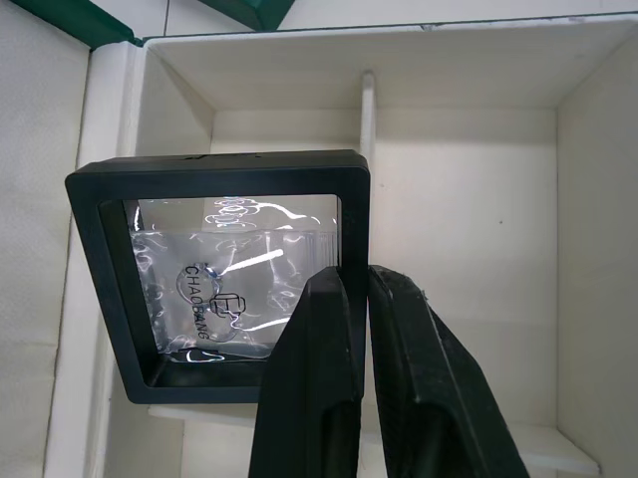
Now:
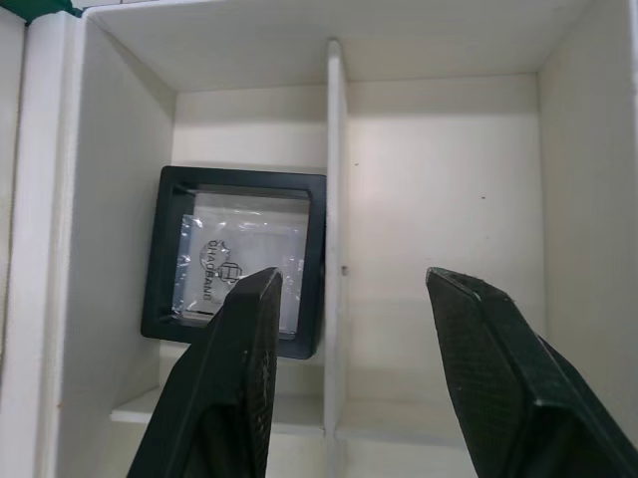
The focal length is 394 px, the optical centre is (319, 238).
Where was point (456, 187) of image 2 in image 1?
[475, 211]
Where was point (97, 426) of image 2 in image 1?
[136, 420]
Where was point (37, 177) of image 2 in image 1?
hidden
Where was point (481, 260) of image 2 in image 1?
[498, 281]
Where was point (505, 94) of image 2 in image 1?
[526, 125]
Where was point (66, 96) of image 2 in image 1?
[124, 117]
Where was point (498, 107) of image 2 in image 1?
[519, 137]
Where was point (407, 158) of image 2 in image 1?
[430, 182]
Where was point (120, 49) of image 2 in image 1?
[171, 74]
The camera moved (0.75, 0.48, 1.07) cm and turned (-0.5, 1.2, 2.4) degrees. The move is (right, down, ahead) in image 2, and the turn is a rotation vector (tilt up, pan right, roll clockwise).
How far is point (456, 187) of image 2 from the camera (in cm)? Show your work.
Same point in image 1: (475, 211)
Lens distortion: small
Corrected for the turn = (475, 211) rotated by (0.5, -1.2, -2.4) degrees = (464, 201)
Parallax in y = 201 - 187 = 14 px
Pixels from centre = 201 - 238 = -37 px
Depth = (focal length · move down - pixels from centre · move ahead) / parallax = (394 · 0.48 - (-37) · 1.07) / 14 = (189.12 - (-39.59)) / 14 = 228.71 / 14 = 16.3 cm
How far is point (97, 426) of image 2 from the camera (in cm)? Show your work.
Same point in image 1: (136, 420)
Lens distortion: small
Corrected for the turn = (136, 420) rotated by (0.5, -1.2, -2.4) degrees = (134, 425)
Parallax in x = 134 - 97 = 37 px
Pixels from centre = 134 - 319 = -185 px
Depth = (focal length · move right - pixels from centre · move ahead) / parallax = (394 · 0.75 - (-185) · 1.07) / 37 = (295.5 - (-197.95)) / 37 = 493.45 / 37 = 13.3 cm
